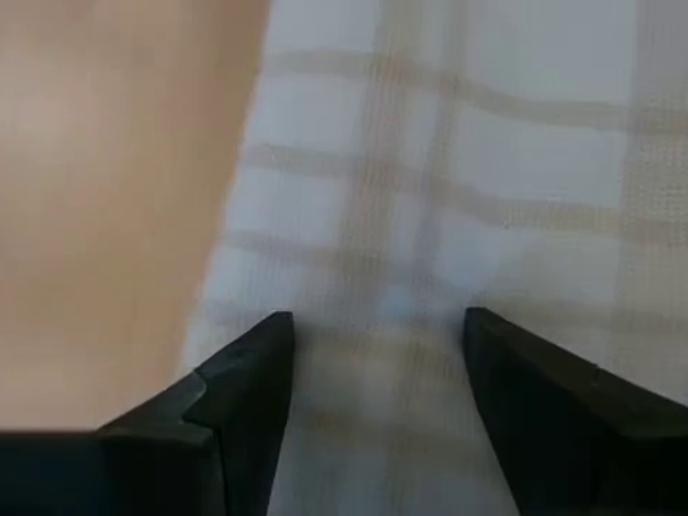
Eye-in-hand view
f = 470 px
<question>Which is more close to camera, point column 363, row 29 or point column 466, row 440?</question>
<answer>point column 466, row 440</answer>
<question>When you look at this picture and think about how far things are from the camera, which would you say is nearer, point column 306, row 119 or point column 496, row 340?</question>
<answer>point column 496, row 340</answer>
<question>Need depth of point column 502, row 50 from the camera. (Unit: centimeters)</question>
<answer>13.4</answer>
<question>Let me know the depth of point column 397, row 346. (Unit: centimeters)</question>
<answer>12.2</answer>
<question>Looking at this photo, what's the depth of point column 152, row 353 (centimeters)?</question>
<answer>14.0</answer>
